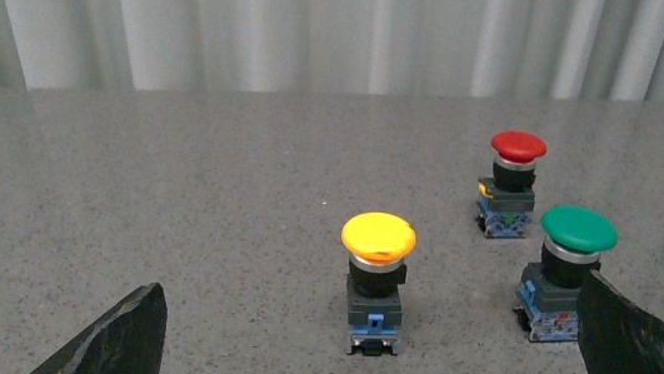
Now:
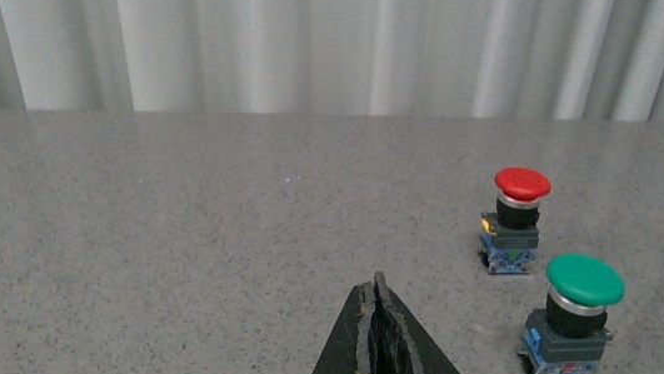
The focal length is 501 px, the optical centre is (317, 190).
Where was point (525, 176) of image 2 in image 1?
[521, 138]
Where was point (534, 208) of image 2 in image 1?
[530, 170]
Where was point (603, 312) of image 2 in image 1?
[596, 260]
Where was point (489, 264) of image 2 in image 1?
[486, 228]
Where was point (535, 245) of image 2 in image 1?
[531, 208]
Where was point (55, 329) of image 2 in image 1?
[56, 286]
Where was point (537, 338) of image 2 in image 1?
[532, 289]
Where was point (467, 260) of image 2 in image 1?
[463, 225]
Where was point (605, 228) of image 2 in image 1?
[601, 197]
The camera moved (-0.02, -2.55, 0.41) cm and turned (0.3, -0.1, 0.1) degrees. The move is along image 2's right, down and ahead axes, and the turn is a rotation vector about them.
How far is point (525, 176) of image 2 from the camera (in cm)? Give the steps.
Same point in image 1: (521, 138)
Lens distortion: small
Corrected for the turn = (521, 138) rotated by (-0.3, 0.1, -0.1) degrees = (522, 140)
Shift in y = 140 − 176 = -36 px
Pixels from centre = 140 − 190 = -50 px
Depth = (focal length × move down − pixels from centre × move ahead) ÷ shift = (501 × (-2.55) − (-50) × 0.41) ÷ (-36) = (-1277.55 − (-20.5)) ÷ (-36) = -1257.05 ÷ (-36) = 34.9 cm
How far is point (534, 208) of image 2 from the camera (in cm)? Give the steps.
Same point in image 1: (530, 170)
Lens distortion: small
Corrected for the turn = (530, 170) rotated by (-0.3, 0.1, -0.1) degrees = (531, 172)
Shift in y = 172 − 208 = -36 px
Pixels from centre = 172 − 190 = -18 px
Depth = (focal length × move down − pixels from centre × move ahead) ÷ shift = (501 × (-2.55) − (-18) × 0.41) ÷ (-36) = (-1277.55 − (-7.38)) ÷ (-36) = -1270.17 ÷ (-36) = 35.3 cm
